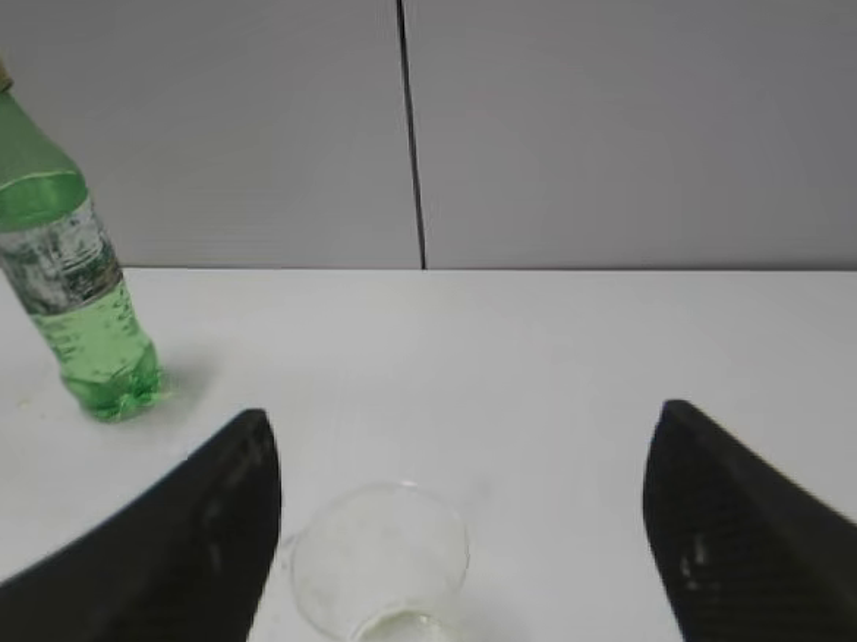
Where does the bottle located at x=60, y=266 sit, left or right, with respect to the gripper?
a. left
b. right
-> a
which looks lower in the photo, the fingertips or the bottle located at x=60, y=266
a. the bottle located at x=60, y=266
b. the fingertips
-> b
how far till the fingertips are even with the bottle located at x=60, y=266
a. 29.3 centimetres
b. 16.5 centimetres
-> a
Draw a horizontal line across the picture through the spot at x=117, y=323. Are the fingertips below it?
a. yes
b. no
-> a
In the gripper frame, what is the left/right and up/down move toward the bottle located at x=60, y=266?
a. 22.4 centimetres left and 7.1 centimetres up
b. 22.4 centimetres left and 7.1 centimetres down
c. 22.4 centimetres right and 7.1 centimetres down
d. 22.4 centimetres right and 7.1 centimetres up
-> b
